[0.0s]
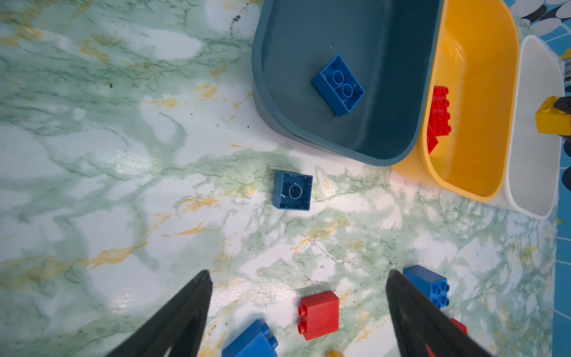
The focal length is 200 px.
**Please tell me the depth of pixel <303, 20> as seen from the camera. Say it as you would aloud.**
Twenty-one centimetres.

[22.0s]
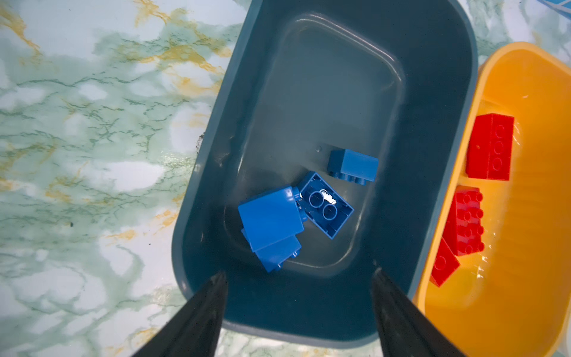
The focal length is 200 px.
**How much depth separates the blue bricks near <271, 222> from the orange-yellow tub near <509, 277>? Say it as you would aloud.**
Eight centimetres.

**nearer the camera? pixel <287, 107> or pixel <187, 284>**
Pixel <187, 284>.

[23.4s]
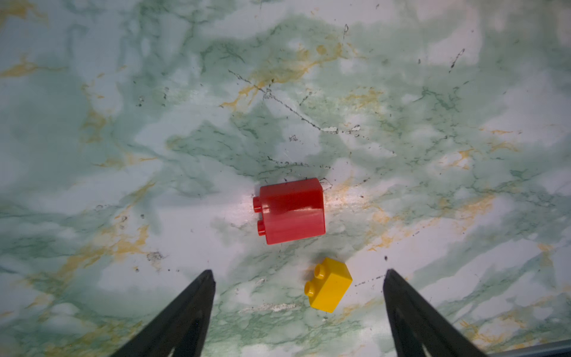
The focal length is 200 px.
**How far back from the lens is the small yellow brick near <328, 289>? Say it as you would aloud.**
Fourteen centimetres.

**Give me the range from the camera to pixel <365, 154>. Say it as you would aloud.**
Fourteen centimetres.

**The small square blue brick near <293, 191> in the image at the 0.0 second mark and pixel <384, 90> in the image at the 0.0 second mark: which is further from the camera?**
Pixel <384, 90> in the image at the 0.0 second mark.

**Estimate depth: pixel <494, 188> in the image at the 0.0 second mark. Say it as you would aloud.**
Twenty-five centimetres.

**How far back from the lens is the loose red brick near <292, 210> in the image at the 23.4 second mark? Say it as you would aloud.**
Twelve centimetres.

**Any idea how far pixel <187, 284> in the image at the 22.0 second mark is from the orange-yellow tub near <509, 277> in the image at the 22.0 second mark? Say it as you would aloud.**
Thirty-one centimetres.

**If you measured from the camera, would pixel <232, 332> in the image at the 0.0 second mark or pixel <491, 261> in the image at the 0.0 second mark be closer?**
Pixel <232, 332> in the image at the 0.0 second mark.

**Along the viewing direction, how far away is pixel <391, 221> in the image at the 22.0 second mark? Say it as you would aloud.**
Eighteen centimetres.

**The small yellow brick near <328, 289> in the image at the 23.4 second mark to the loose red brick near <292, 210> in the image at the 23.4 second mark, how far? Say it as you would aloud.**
Seven centimetres.

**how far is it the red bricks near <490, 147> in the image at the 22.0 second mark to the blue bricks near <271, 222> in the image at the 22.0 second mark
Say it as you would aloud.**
Twenty-three centimetres.

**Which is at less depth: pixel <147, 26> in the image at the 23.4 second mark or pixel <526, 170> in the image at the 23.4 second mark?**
Pixel <147, 26> in the image at the 23.4 second mark.

